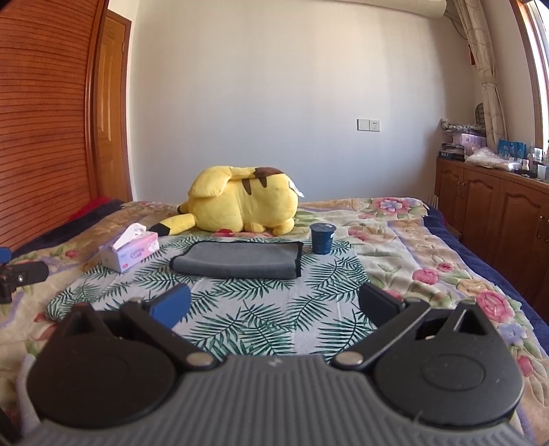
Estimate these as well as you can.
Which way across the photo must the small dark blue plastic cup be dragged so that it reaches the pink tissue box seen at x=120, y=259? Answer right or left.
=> Left
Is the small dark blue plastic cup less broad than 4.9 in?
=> Yes
